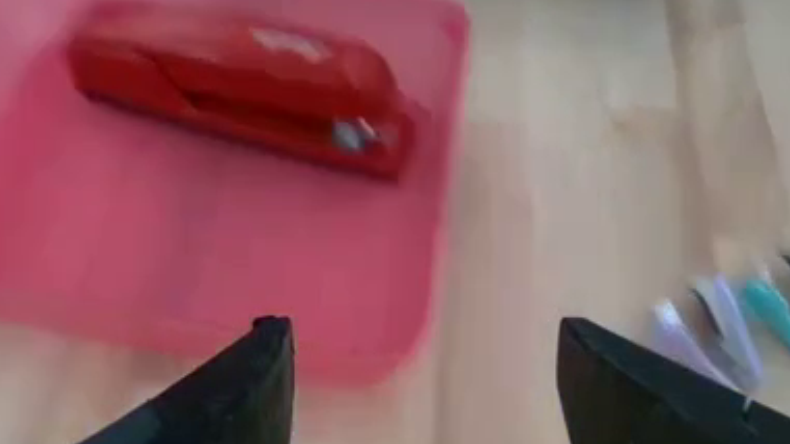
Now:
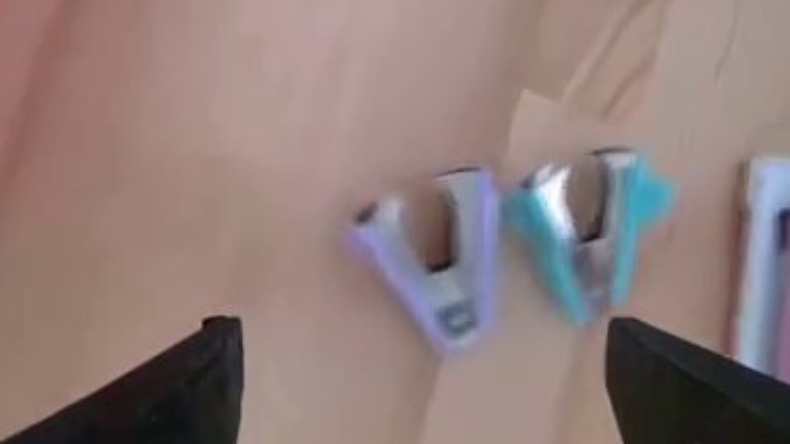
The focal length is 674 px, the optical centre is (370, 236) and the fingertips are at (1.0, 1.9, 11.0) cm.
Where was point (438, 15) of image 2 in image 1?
[645, 206]
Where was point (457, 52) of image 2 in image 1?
[665, 222]
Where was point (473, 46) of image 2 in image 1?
[673, 216]
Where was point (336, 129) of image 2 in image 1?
[616, 275]
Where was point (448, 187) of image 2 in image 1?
[697, 291]
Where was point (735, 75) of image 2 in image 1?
out of view
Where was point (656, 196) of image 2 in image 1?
out of view
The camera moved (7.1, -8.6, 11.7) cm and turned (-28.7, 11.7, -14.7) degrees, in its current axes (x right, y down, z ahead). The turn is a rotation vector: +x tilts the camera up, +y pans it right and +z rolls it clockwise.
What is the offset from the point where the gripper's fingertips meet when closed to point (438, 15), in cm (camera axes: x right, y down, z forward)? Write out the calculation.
Same point in image 1: (645, 206)
Lens distortion: small
Without the rotation = (645, 206) rotated by (28.7, -11.7, 14.7) degrees = (563, -90)
Shift in x = 563 - 438 = 125 px
Pixels from centre = 563 - 370 = 193 px
Depth = (focal length × move right - pixels from centre × move ahead) / shift = (674 × 7.1 - 193 × 11.7) / 125 = (4785.4 - 2258.1) / 125 = 2527.3 / 125 = 20.2 cm
Right of the camera = (x - centre x) × depth / focal length = (438 - 370) × 20.2 / 674 = 2.0 cm
Down from the camera = (y - centre y) × depth / focal length = (15 - 236) × 20.2 / 674 = -6.6 cm
Offset = (right, down, depth) - fingertips = (2.0, -6.6, 20.2) - (1.0, 1.9, 11.0) = (1.0, -8.5, 9.2) cm
Between the fingers? no
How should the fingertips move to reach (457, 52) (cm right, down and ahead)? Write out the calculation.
Same point in image 1: (665, 222)
Lens distortion: small
Without the rotation = (665, 222) rotated by (28.7, -11.7, 14.7) degrees = (574, -66)
Shift in y = -66 - 52 = -118 px
Pixels from centre = -66 - 236 = -302 px
Depth = (focal length × move down - pixels from centre × move ahead) / shift = (674 × (-8.6) - (-302) × 11.7) / (-118) = (-5796.4 - (-3533.4)) / (-118) = -2263 / (-118) = 19.2 cm
Right of the camera = (x - centre x) × depth / focal length = (457 - 370) × 19.2 / 674 = 2.5 cm
Down from the camera = (y - centre y) × depth / focal length = (52 - 236) × 19.2 / 674 = -5.2 cm
Offset = (right, down, depth) - fingertips = (2.5, -5.2, 19.2) - (1.0, 1.9, 11.0) = (1.5, -7.1, 8.2) cm
Between the fingers? no
